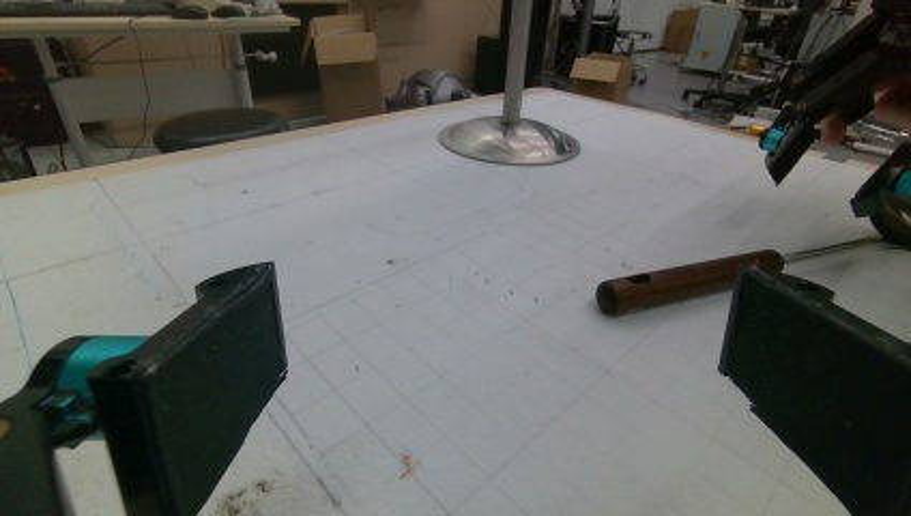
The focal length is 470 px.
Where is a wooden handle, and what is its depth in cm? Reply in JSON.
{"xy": [628, 295], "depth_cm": 24.6}
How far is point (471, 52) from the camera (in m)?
3.133
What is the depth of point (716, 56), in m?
3.637
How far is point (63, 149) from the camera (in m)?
1.917
